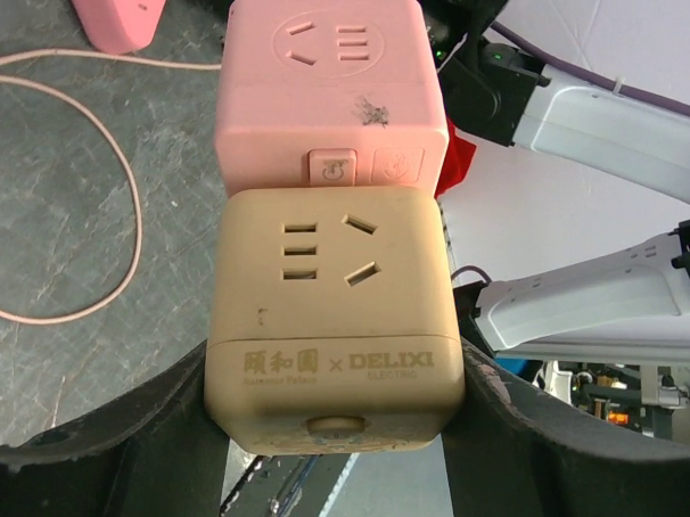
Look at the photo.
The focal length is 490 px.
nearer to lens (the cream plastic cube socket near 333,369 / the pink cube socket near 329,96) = the cream plastic cube socket
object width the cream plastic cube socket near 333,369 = 5.3 centimetres
